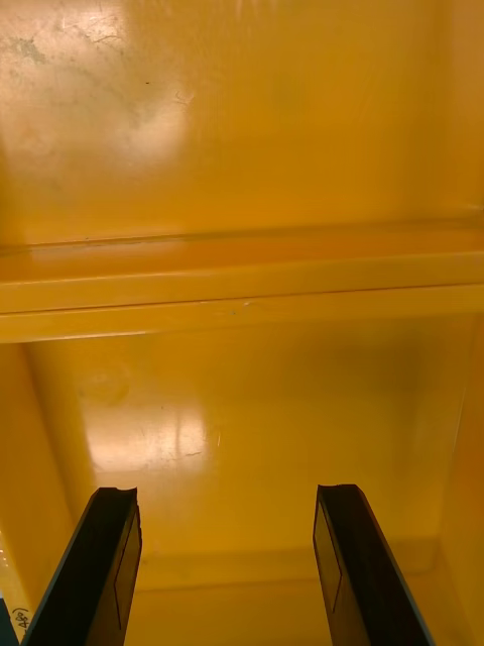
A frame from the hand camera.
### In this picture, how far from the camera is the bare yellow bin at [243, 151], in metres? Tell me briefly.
0.222 meters, roughly.

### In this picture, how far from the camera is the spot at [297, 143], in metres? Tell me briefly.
0.221 meters, roughly.

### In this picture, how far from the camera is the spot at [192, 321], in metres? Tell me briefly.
0.188 meters, roughly.

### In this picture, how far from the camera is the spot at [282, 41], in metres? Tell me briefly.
0.203 meters, roughly.

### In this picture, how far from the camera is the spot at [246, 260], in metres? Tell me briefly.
0.188 meters, roughly.

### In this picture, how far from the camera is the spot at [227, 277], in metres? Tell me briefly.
0.181 meters, roughly.

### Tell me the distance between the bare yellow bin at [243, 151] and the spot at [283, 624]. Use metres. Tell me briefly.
0.360 meters or so.

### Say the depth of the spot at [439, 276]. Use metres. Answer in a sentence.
It's 0.182 meters away.

